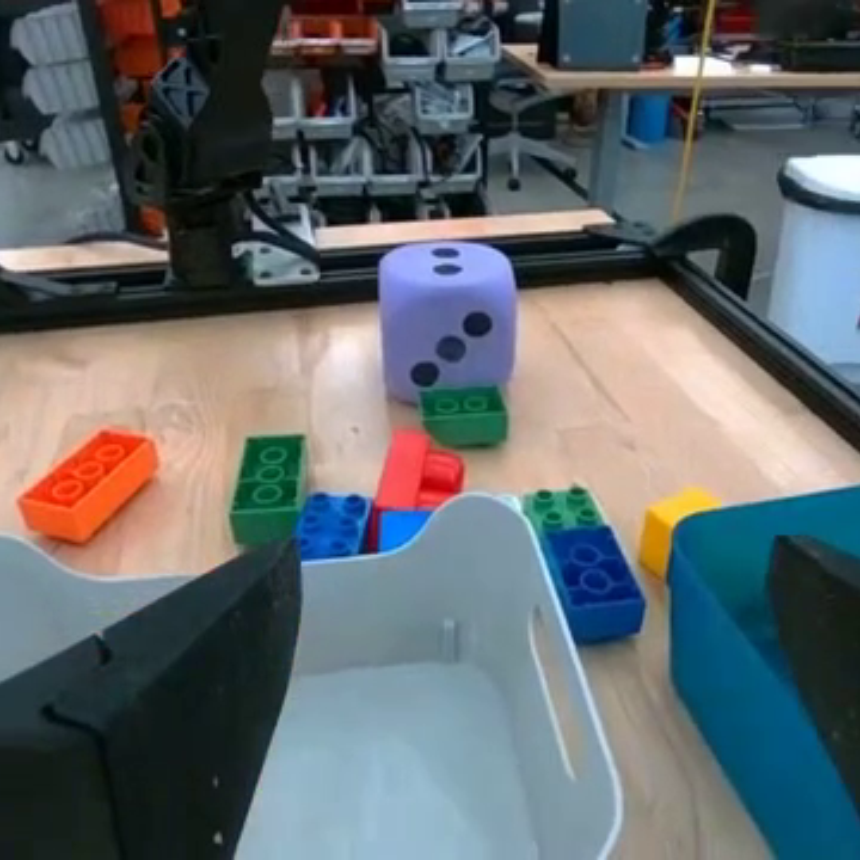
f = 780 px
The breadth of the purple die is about 7.8 centimetres.
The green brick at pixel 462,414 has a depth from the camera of 43.9 centimetres.
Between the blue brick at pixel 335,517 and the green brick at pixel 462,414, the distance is 11.6 centimetres.
